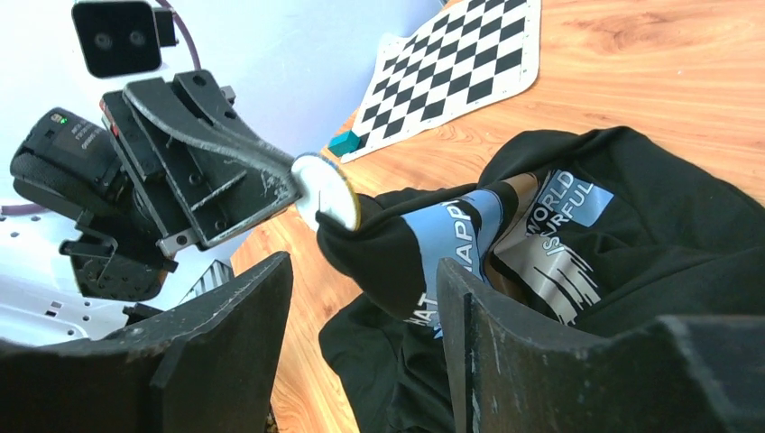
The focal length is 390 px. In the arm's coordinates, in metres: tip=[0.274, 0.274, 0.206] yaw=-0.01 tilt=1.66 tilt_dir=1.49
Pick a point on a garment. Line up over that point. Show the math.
Garment: at (543, 225)
Spot straight below the gripper: (549, 407)
Gap right in the picture ≈ 0.045 m
Gap up in the picture ≈ 0.123 m
Picture right, in the arm's axes = (cos(yaw), sin(yaw)) = (cos(-0.01), sin(-0.01)) = (1.000, -0.010)
Picture up, in the arm's axes = (-sin(yaw), cos(yaw)) = (0.010, 1.000)
Move = gap right × picture right + gap up × picture up = 0.045 × (1.000, -0.010) + 0.123 × (0.010, 1.000) = (0.046, 0.123) m
Target = tip + move = (0.274, 0.274) + (0.046, 0.123) = (0.320, 0.397) m
Distance to move = √(0.046² + 0.123²) = 0.131 m
Lined up before moving (within 0.02 m)? 0.131 ≥ 0.02, so no
